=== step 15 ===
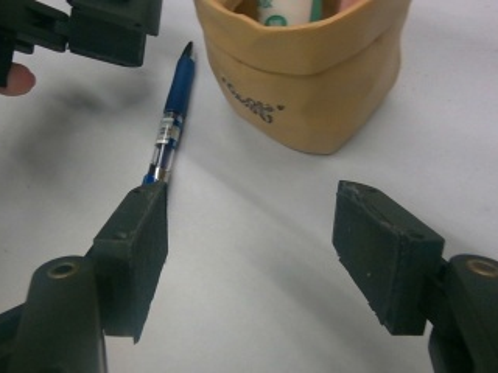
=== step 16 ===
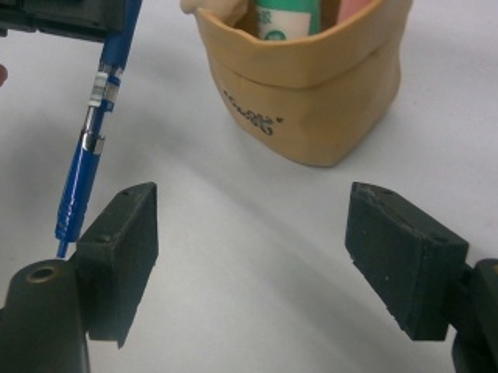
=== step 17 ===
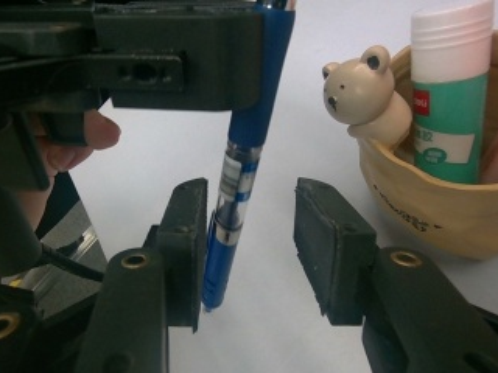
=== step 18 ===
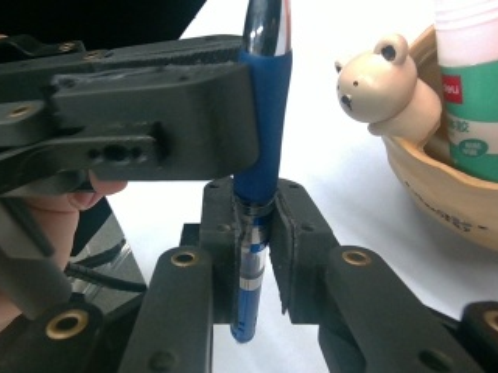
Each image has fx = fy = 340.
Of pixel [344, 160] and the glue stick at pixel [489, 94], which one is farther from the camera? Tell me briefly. Pixel [344, 160] is the more distant one.
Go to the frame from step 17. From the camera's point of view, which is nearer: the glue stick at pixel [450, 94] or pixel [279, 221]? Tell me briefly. The glue stick at pixel [450, 94] sits closer.
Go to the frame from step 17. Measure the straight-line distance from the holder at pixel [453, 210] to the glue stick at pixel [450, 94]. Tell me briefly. About 4.4 cm apart.
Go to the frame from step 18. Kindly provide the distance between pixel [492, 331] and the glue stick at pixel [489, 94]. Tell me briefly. Looks like 8.5 cm.
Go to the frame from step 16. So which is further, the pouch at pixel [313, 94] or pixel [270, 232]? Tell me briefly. Pixel [270, 232].
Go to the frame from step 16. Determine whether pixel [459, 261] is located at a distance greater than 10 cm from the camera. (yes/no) no
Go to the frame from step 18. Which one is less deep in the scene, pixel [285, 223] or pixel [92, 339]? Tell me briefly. That would be pixel [92, 339].
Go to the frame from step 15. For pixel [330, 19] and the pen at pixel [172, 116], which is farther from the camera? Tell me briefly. The farther one is the pen at pixel [172, 116].
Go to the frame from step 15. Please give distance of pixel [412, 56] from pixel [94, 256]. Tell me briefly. 17.2 cm
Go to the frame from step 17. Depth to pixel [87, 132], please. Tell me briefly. The camera is 10.6 cm from pixel [87, 132].
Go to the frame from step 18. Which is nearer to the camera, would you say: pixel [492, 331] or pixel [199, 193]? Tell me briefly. Pretty sure it's pixel [492, 331].
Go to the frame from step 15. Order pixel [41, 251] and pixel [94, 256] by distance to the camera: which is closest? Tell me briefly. Pixel [94, 256] is closer.
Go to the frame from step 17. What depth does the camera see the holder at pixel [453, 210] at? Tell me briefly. Roughly 13.0 cm.
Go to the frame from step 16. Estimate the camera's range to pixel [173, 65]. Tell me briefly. That's 22.7 cm.
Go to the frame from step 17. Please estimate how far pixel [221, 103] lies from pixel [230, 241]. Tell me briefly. Somewhere around 5.0 cm.
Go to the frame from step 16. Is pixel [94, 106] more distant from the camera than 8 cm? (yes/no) yes
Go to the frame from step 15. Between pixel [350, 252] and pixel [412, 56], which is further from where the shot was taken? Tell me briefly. The more distant is pixel [412, 56].
